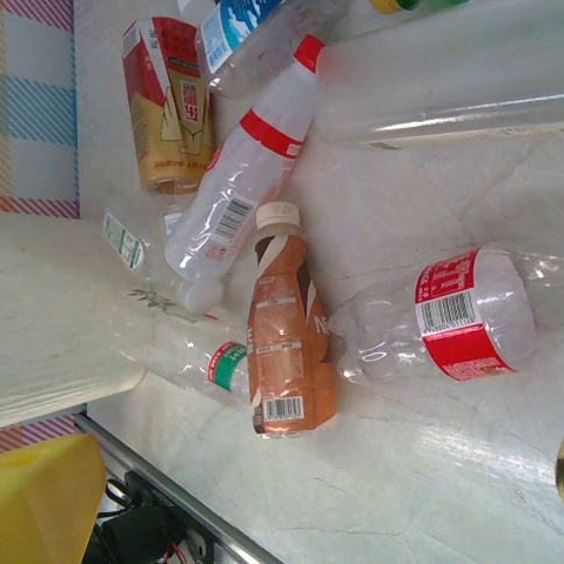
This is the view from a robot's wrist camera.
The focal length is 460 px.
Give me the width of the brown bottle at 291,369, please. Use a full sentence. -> The estimated width of the brown bottle at 291,369 is 52 millimeters.
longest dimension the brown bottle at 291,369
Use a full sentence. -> The object referred to as the brown bottle at 291,369 is roughly 160 millimeters long.
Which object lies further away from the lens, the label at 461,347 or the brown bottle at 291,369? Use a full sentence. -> Of the label at 461,347 and the brown bottle at 291,369, the more distant from the viewpoint is the brown bottle.
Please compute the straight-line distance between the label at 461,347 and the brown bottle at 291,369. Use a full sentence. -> In the real scene, the label at 461,347 and the brown bottle at 291,369 are separated by 126 millimeters, point to point.
